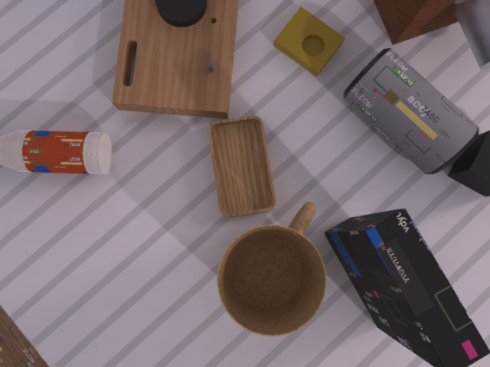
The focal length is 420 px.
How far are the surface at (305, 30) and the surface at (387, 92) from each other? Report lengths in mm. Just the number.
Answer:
120
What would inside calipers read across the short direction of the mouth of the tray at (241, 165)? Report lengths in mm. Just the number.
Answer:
52
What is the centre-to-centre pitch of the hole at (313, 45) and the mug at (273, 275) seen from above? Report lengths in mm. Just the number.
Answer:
245
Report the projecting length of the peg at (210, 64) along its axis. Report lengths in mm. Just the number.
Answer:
13
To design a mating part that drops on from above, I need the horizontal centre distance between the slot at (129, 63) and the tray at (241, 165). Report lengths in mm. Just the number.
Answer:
158
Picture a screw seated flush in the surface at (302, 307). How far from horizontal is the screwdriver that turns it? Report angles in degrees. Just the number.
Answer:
4
